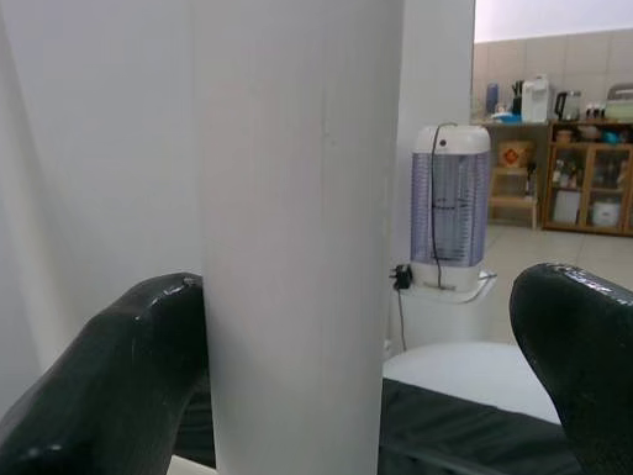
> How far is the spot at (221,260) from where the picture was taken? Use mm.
81 millimeters
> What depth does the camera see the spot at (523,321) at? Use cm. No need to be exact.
9 centimeters
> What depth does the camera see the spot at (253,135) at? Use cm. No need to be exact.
7 centimeters
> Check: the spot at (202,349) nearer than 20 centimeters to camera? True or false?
true
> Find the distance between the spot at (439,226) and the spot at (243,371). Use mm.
991 millimeters
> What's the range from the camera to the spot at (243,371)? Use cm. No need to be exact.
8 centimeters
